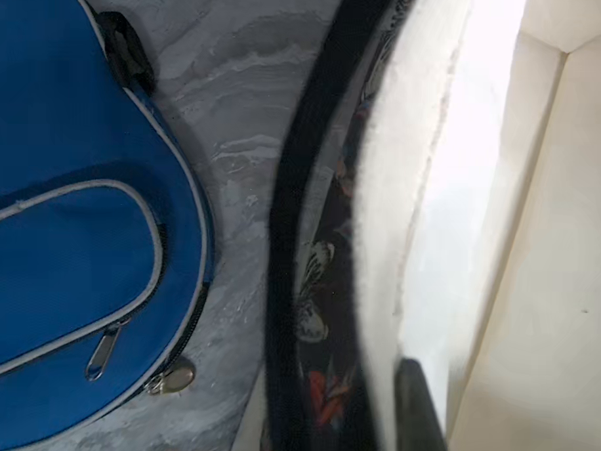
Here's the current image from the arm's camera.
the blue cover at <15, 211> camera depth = 11.7 inches
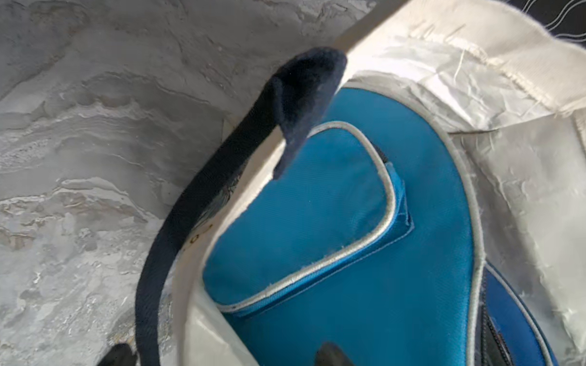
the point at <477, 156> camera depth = 10.8 inches
